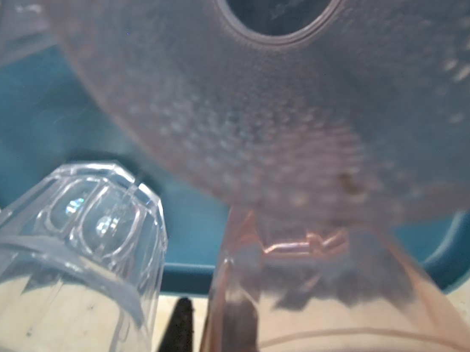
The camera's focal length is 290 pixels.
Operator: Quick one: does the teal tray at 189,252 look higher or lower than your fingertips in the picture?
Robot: Higher.
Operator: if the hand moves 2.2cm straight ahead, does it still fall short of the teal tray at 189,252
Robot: Yep.
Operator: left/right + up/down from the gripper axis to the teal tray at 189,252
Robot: 0.8cm to the left / 2.4cm down.
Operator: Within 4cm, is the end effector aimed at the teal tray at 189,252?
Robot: Yep.
